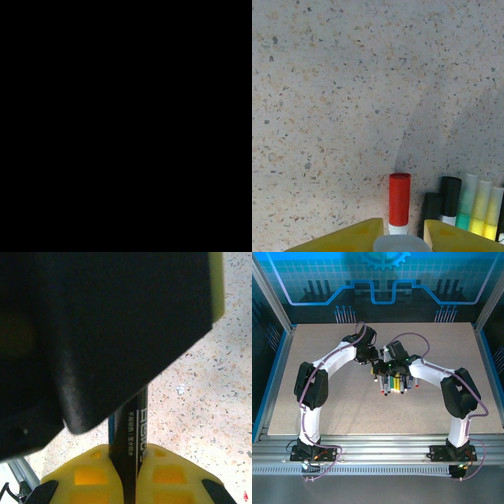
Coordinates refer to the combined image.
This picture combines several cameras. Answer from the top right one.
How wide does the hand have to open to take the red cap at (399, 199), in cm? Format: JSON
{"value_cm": 1.6}
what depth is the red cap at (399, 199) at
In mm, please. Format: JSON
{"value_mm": 177}
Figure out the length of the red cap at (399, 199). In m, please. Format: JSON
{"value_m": 0.041}
